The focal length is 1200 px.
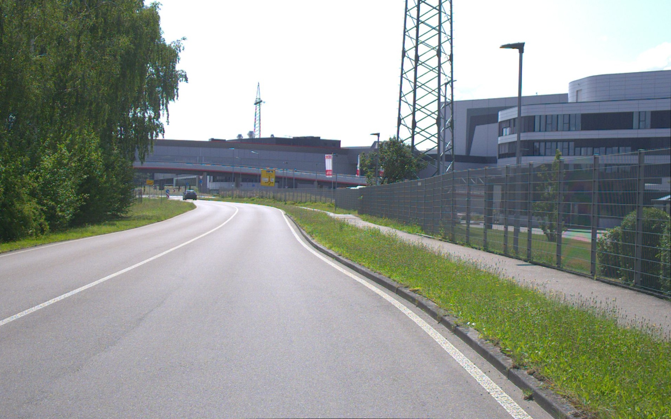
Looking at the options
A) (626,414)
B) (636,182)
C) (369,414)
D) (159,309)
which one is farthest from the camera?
(636,182)

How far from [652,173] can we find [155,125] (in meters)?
55.3

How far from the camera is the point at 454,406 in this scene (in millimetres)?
8592

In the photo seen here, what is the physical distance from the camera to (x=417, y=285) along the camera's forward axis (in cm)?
1758

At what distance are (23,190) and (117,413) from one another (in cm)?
2860

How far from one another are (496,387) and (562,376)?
2.14 ft

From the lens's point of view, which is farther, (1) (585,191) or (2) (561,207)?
(2) (561,207)

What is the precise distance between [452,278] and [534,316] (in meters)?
5.96

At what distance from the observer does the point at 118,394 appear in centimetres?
914

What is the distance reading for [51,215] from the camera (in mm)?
35963

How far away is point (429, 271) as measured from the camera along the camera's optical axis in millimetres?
19473

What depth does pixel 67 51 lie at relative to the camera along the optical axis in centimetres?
4783

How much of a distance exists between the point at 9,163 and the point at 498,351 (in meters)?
26.4

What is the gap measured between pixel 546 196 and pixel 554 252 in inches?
57.0

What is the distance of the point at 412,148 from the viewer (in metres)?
79.8

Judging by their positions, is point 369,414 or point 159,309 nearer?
point 369,414

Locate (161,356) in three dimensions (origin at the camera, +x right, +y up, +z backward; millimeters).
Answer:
(-1588, -1392, -11068)

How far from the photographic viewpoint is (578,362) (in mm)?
9144

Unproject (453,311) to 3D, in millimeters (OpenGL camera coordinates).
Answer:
(1434, -1262, -14270)

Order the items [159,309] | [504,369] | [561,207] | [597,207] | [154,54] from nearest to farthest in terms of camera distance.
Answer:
[504,369]
[159,309]
[597,207]
[561,207]
[154,54]

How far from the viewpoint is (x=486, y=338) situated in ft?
38.7

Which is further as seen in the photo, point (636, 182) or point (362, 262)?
point (362, 262)

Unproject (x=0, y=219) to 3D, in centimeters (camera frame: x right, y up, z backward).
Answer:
(-954, -42, -3437)
